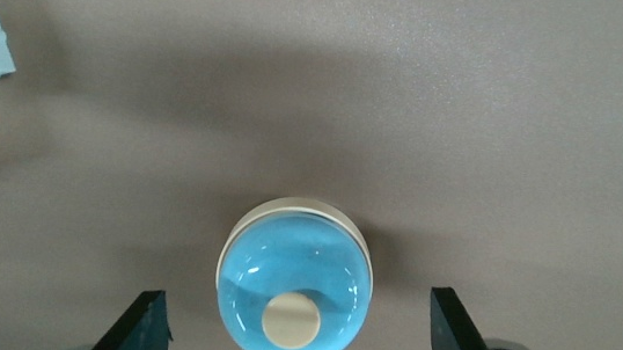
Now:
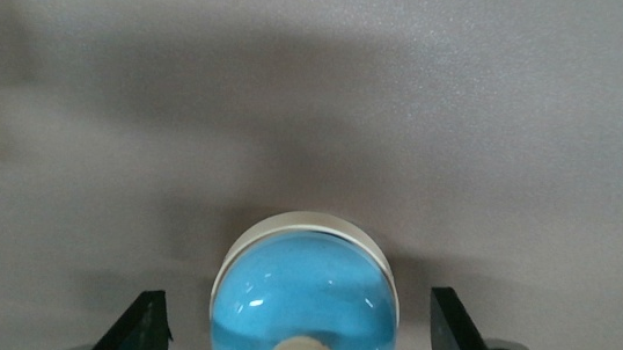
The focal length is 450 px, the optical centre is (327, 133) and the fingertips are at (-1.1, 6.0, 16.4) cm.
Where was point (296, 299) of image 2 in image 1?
[287, 266]
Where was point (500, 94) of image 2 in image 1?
[456, 99]
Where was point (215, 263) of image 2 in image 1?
[222, 239]
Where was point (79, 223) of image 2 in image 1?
[107, 207]
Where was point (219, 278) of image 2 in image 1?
[224, 251]
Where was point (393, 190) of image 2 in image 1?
[368, 179]
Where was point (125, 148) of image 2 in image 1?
[146, 145]
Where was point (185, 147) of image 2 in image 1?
[196, 144]
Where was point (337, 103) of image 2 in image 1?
[321, 107]
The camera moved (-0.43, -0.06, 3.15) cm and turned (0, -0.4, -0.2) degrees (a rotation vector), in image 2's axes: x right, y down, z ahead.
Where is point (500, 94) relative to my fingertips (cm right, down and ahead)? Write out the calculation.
Same point in image 1: (456, 99)
Lens distortion: small
With the camera's turn undone = (456, 99) rotated by (0, 0.4, 0.2) degrees = (460, 99)
Disparity in x = 460 - 500 = -40 px
Pixels from centre = 460 - 327 = 133 px
Depth = (focal length * move right - pixels from centre * move ahead) / disparity = (450 * (-0.43) - 133 * 3.15) / (-40) = (-193.5 - 418.95) / (-40) = -612.45 / (-40) = 15.3 cm
Right of the camera = (x - centre x) * depth / focal length = (500 - 327) * 15.3 / 450 = 5.9 cm
Down from the camera = (y - centre y) * depth / focal length = (94 - 133) * 15.3 / 450 = -1.3 cm
Offset = (right, down, depth) - fingertips = (5.9, -1.3, 15.3) - (-1.1, 6.0, 16.4) = (7.0, -7.3, -1.1) cm
Would the fingertips close on that exact spot? no
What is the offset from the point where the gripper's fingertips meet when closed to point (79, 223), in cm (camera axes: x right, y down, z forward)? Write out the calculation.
Same point in image 1: (107, 207)
Lens distortion: small
With the camera's turn undone = (107, 207) rotated by (0, 0.4, 0.2) degrees = (111, 206)
Disparity in x = 111 - 79 = 32 px
Pixels from centre = 111 - 327 = -216 px
Depth = (focal length * move right - pixels from centre * move ahead) / disparity = (450 * (-0.43) - (-216) * 3.15) / 32 = (-193.5 - (-680.4)) / 32 = 486.9 / 32 = 15.2 cm
Right of the camera = (x - centre x) * depth / focal length = (79 - 327) * 15.2 / 450 = -8.4 cm
Down from the camera = (y - centre y) * depth / focal length = (223 - 133) * 15.2 / 450 = 3.0 cm
Offset = (right, down, depth) - fingertips = (-8.4, 3.0, 15.2) - (-1.1, 6.0, 16.4) = (-7.3, -3.0, -1.2) cm
Would the fingertips close on that exact spot? no
